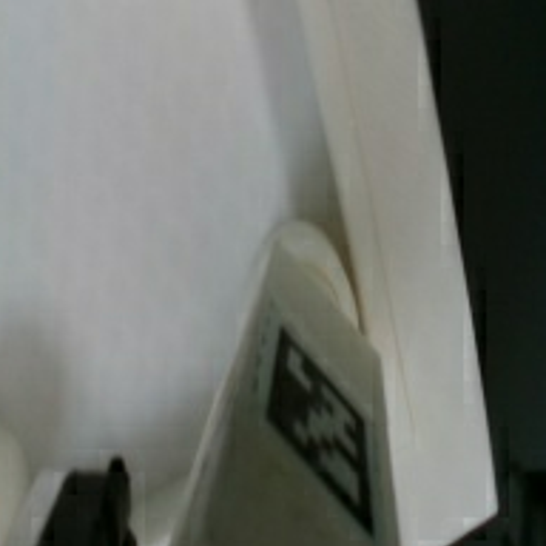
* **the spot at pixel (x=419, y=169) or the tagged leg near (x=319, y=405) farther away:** the spot at pixel (x=419, y=169)
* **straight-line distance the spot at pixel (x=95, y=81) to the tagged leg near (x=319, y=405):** 104 mm
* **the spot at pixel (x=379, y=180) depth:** 121 mm
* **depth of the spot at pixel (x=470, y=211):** 148 mm
